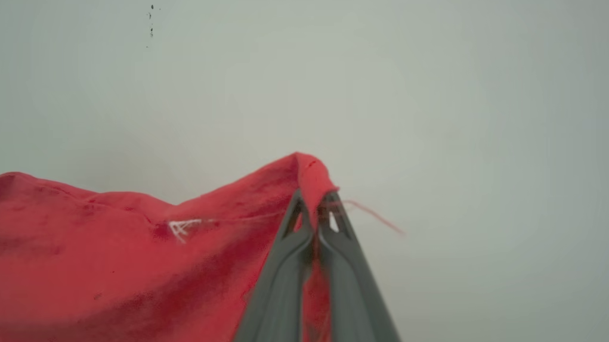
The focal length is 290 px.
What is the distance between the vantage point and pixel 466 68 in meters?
0.35

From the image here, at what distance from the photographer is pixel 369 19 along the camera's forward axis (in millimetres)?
383

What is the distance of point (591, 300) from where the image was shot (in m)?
0.25

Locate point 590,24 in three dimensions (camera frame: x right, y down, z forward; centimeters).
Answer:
(32.9, -16.9, 31.1)

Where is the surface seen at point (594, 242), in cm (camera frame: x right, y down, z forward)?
(26.2, 6.5, 24.4)

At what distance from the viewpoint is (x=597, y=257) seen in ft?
0.80

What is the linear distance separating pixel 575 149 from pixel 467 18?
0.20 m

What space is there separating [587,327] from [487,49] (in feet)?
1.03

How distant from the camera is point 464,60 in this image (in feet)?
1.15

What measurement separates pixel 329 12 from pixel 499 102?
24.5cm

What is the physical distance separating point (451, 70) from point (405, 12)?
9.6 cm

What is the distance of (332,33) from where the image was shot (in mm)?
397

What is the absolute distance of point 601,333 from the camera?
9.84 inches

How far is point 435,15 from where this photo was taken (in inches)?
14.17

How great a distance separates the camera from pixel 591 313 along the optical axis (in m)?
0.25

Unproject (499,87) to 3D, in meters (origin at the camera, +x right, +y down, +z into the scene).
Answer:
(0.230, -0.099, 0.334)

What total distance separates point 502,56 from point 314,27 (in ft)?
0.79
